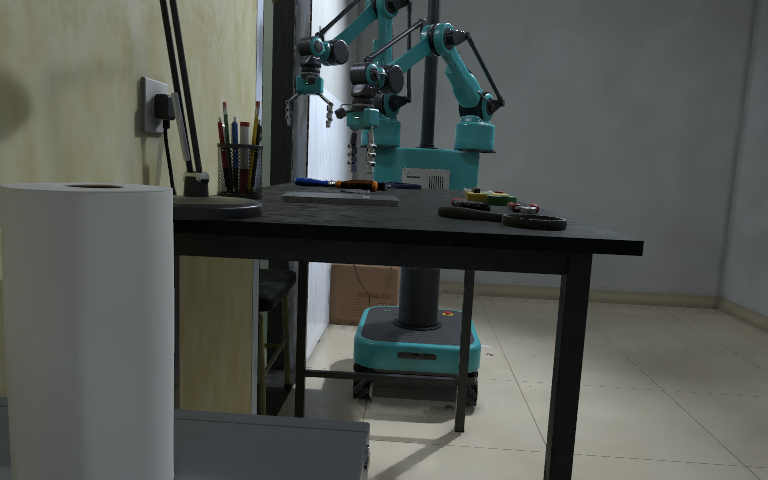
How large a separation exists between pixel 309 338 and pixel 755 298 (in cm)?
274.0

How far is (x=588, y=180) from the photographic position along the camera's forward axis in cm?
380.9

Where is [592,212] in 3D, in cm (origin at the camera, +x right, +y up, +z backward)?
(140.0, 18.5, -383.5)

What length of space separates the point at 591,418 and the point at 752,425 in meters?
0.583

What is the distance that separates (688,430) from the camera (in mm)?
1995

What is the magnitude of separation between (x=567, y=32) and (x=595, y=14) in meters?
0.204

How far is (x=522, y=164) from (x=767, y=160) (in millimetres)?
1424

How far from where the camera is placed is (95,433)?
0.384 metres

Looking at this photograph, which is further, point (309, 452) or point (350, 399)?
point (350, 399)

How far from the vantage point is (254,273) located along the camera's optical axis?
1589mm

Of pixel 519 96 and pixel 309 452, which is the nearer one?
pixel 309 452

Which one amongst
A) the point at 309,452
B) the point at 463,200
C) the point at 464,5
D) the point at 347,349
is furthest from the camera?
the point at 464,5

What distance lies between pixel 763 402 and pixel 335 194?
2123 mm

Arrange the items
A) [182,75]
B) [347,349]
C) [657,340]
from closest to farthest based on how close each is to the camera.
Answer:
[182,75]
[347,349]
[657,340]

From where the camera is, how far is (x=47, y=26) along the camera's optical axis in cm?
66.3

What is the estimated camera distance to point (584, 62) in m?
3.712

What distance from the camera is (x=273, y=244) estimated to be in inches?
28.96

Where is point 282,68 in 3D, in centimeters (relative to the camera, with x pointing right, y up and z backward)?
(-39.5, 66.8, -222.4)

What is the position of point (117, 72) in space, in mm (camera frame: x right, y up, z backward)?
(-383, 241, -820)

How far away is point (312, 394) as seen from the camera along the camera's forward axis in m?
2.154

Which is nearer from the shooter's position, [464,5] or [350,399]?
[350,399]

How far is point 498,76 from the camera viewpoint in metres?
3.755

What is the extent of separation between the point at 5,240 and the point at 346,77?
3.144 m
